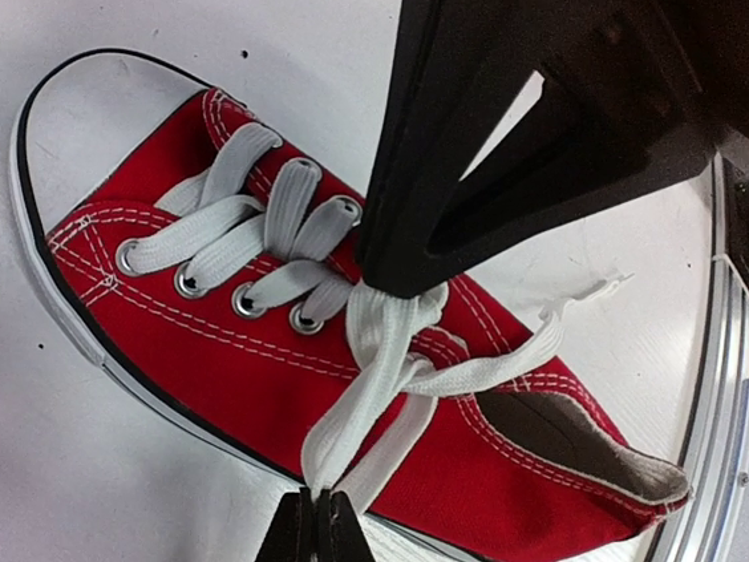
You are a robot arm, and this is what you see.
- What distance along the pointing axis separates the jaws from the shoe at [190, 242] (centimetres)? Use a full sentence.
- Counting only the direction the gripper points, the shoe at [190, 242] is ahead of the jaw tips by 4.0cm.
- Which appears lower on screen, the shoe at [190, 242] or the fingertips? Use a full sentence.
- The fingertips are lower in the image.
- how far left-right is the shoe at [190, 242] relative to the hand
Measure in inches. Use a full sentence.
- The lateral move that lines the hand up with the shoe at [190, 242] is 1.3in left.
